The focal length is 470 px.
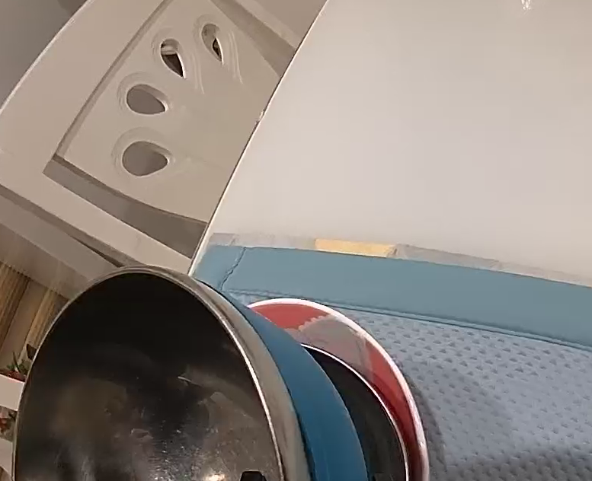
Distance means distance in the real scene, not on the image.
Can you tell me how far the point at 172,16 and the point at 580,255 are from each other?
0.438 m

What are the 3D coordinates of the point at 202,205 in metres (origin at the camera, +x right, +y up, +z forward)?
(-0.091, 0.036, 0.455)

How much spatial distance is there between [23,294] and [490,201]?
1421 millimetres

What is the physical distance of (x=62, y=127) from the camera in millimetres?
358

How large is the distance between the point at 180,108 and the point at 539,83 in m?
0.329

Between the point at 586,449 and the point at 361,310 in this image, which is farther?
the point at 361,310

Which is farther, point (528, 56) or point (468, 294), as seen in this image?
point (528, 56)

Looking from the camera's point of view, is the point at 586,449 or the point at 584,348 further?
the point at 584,348

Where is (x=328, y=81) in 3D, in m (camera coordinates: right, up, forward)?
(0.028, 0.149, 0.419)

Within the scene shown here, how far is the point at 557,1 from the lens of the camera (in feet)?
1.249

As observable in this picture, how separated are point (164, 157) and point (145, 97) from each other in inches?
2.71

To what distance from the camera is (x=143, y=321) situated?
135mm

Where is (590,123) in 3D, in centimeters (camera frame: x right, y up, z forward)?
(21.1, 10.1, 29.3)

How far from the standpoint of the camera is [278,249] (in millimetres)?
317

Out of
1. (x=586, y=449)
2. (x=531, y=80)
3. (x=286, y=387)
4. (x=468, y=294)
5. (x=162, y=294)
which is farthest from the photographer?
(x=531, y=80)

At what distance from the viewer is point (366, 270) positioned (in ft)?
0.918

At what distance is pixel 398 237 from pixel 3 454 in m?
0.362

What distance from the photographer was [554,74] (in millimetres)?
329

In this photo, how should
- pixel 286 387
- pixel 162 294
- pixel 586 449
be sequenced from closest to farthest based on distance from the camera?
pixel 286 387
pixel 162 294
pixel 586 449

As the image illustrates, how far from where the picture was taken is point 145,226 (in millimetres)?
418

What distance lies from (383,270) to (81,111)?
0.290 metres

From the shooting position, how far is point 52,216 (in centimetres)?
35.1

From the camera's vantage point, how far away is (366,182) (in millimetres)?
336
